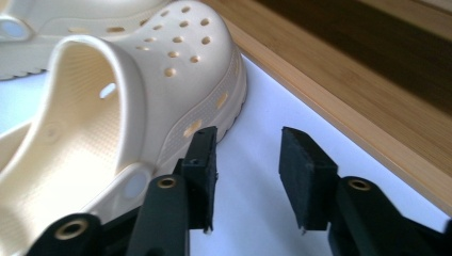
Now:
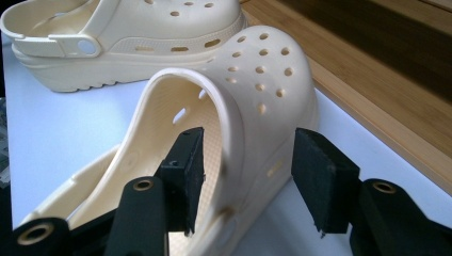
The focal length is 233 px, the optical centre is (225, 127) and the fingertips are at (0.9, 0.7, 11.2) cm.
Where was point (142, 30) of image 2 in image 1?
[71, 10]
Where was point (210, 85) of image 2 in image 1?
[107, 50]
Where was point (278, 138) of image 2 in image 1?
[192, 99]
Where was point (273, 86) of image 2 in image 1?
[188, 54]
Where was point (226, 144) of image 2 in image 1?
[123, 104]
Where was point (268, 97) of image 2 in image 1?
[180, 63]
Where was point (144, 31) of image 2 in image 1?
[74, 11]
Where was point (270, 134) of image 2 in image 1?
[180, 96]
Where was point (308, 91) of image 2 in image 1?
[226, 57]
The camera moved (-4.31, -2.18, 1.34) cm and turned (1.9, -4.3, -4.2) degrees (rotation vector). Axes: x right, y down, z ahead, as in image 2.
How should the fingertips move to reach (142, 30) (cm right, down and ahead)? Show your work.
Same point in image 1: (71, 10)
Lens distortion: small
With the camera's turn undone = (71, 10) rotated by (-1.9, 4.3, 4.2) degrees = (105, 15)
Shift in x = 105 - 142 = -37 px
Pixels from centre = 105 - 225 = -120 px
Depth = (focal length · move right - pixels from centre · move ahead) / shift = (233 · (-4.31) - (-120) · 1.34) / (-37) = (-1004.23 - (-160.8)) / (-37) = -843.43 / (-37) = 22.8 cm
Right of the camera ≈ -8.2 cm
Down from the camera ≈ -9.6 cm
Offset = (right, down, depth) - fingertips = (-8.2, -9.6, 22.8) - (0.9, 0.7, 11.2) = (-9.1, -10.3, 11.6) cm
Between the fingers? no
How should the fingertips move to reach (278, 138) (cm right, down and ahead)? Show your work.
Same point in image 1: (192, 99)
Lens distortion: small
With the camera's turn undone = (192, 99) rotated by (-1.9, 4.3, 4.2) degrees = (212, 105)
Shift in x = 212 - 278 = -66 px
Pixels from centre = 212 - 225 = -13 px
Depth = (focal length · move right - pixels from centre · move ahead) / shift = (233 · (-4.31) - (-13) · 1.34) / (-66) = (-1004.23 - (-17.42)) / (-66) = -986.81 / (-66) = 15.0 cm
Right of the camera = (x - centre x) · depth / focal length = (278 - 225) · 15.0 / 233 = 3.4 cm
Down from the camera = (y - centre y) · depth / focal length = (138 - 127) · 15.0 / 233 = 0.7 cm
Offset = (right, down, depth) - fingertips = (3.4, 0.7, 15.0) - (0.9, 0.7, 11.2) = (2.5, 0.0, 3.8) cm
Between the fingers? no
